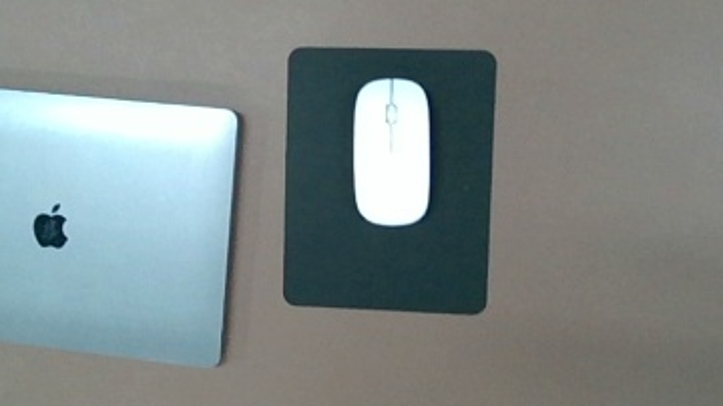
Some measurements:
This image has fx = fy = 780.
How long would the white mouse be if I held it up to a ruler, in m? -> It measures roughly 0.113 metres.
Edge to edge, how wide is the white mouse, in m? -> I'd put it at 0.057 metres.
